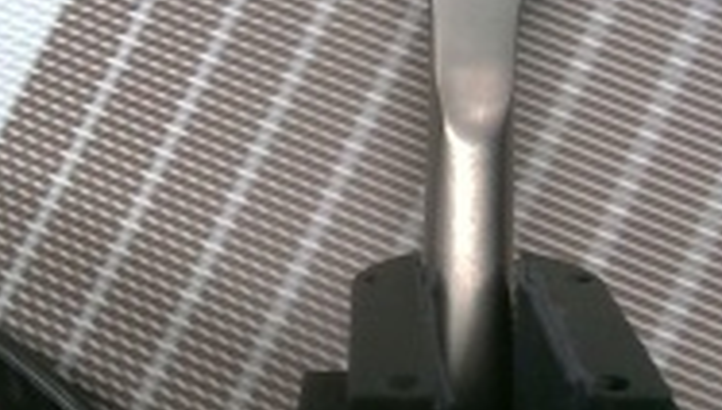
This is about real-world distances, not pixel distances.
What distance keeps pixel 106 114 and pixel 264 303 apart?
0.038 metres

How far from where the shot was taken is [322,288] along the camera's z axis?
12.2 cm

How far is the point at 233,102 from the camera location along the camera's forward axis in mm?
129

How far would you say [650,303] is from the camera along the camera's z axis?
0.387ft

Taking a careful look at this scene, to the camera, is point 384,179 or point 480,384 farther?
point 384,179

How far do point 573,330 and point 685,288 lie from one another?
0.046m

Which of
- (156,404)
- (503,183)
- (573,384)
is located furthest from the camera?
(156,404)

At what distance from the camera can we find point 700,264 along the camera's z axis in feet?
0.389

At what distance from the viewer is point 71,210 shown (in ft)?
0.417

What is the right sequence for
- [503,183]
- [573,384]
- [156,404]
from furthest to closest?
[156,404]
[503,183]
[573,384]

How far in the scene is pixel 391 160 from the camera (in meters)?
0.125

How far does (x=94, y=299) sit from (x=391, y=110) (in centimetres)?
5.2

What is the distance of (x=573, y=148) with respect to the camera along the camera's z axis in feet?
0.405

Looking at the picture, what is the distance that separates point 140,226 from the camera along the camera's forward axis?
0.413 feet

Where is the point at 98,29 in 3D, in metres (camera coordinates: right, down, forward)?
(-0.040, -0.027, 0.133)

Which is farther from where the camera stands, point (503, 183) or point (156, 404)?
point (156, 404)

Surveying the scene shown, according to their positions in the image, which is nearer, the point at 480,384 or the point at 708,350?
the point at 480,384

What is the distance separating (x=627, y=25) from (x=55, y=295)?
94mm

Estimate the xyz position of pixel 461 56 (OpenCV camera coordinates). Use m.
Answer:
(0.012, -0.017, 0.099)

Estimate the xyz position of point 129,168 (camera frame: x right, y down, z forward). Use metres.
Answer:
(-0.035, -0.005, 0.128)

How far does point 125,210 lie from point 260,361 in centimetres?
3.0

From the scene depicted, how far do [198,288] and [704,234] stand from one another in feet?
0.242

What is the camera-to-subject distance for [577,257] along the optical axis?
120 mm
